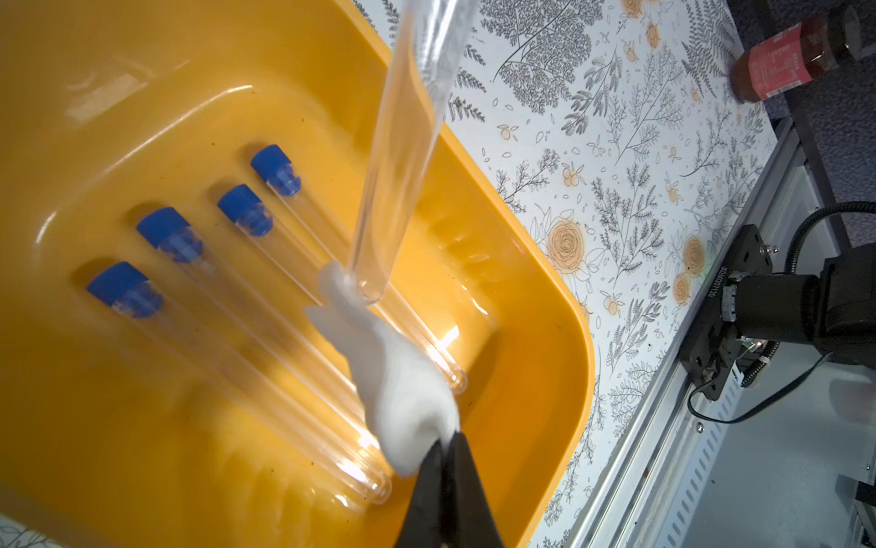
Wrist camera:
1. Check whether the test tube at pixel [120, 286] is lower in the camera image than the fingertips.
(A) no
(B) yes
A
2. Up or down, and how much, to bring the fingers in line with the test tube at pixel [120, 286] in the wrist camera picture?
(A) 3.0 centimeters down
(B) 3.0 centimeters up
B
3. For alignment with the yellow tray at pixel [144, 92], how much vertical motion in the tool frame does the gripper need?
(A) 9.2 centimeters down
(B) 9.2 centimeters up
B
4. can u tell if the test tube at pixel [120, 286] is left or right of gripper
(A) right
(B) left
B
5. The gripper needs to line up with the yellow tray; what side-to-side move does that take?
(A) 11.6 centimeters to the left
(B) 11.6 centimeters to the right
A
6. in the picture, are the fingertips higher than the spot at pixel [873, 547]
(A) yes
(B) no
A
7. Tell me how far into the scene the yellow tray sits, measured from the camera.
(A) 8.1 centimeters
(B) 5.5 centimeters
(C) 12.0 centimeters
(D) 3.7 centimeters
C
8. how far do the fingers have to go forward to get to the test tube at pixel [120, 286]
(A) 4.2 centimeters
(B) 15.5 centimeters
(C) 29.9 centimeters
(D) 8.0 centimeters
A
